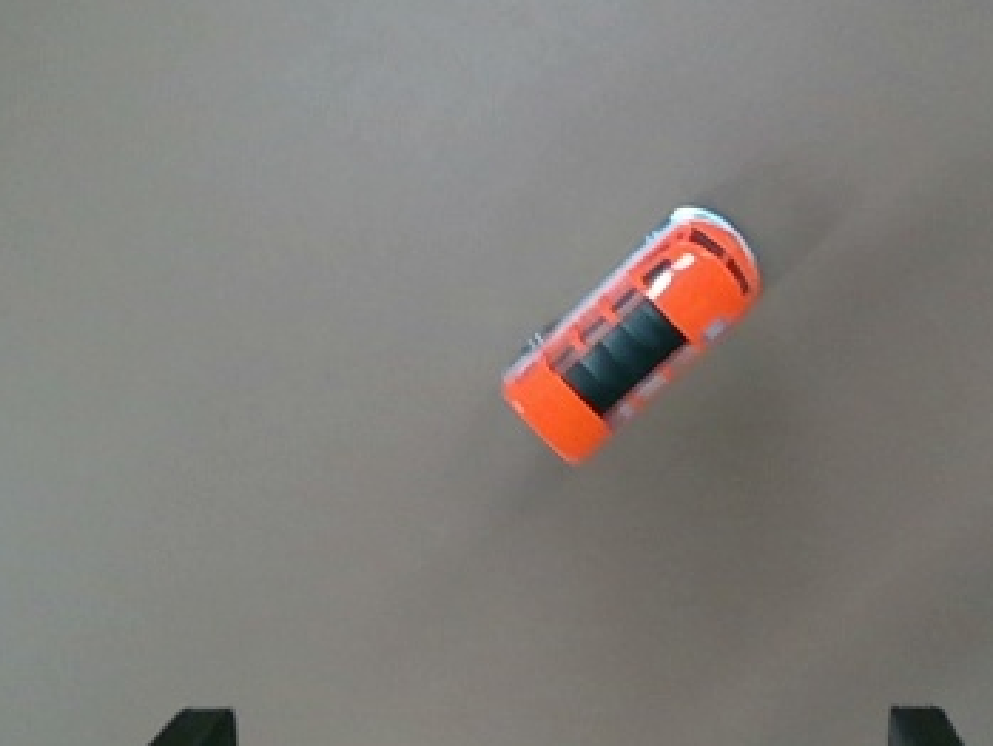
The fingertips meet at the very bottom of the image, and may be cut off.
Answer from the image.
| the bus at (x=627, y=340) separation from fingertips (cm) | 30 |
